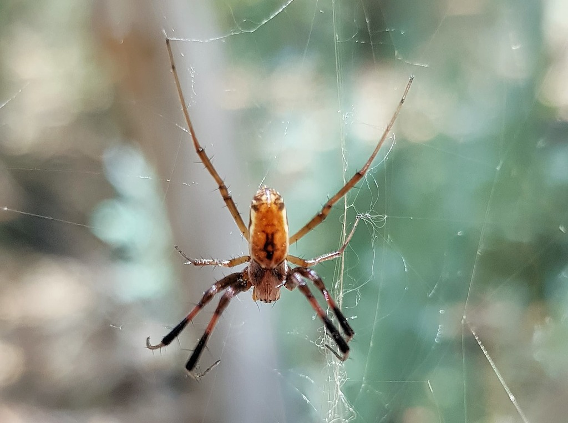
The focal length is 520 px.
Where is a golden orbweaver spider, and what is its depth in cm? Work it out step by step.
Pixel: (268, 251)
Endpoints: (198, 378), (411, 77)
Apparent size = √((411 − 198)² + (378 − 77)²) = 369 px
Actual size ≈ 2.5 cm
Depth = focal length × actual size ÷ apparent size = 520 × 2.5 ÷ 369 = 3.5 cm
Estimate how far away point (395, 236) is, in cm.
4.2
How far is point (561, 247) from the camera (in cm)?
4.3
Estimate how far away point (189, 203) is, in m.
0.051
